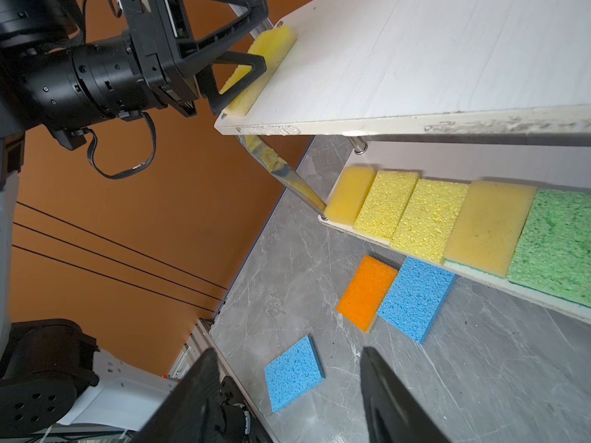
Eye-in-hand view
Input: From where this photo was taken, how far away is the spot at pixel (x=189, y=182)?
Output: Roughly 64.9 centimeters
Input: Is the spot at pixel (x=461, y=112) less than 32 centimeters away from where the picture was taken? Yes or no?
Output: Yes
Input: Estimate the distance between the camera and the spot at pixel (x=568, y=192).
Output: Roughly 30.4 centimeters
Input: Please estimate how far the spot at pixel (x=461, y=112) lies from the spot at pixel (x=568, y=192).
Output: Roughly 28.8 centimeters
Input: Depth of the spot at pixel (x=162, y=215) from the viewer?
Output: Roughly 62.7 centimeters
